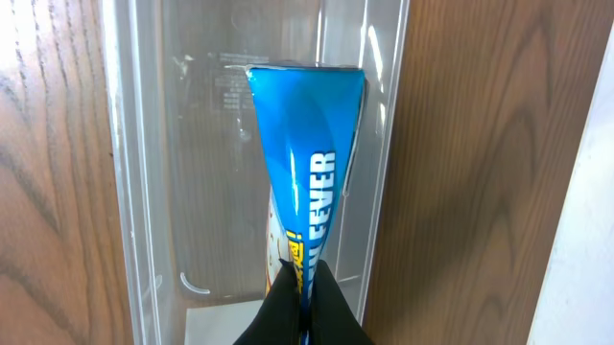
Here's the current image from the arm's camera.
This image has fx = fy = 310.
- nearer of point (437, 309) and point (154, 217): point (154, 217)
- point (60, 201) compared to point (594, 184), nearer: point (60, 201)
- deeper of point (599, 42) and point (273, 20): point (599, 42)
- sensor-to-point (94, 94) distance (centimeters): 20.6
